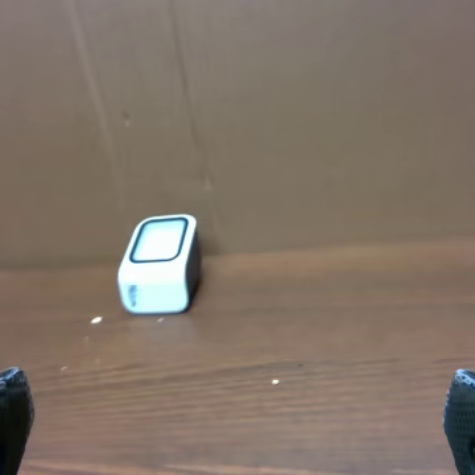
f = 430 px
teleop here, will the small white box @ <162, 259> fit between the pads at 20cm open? Yes.
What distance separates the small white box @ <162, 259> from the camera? Close to 543mm.
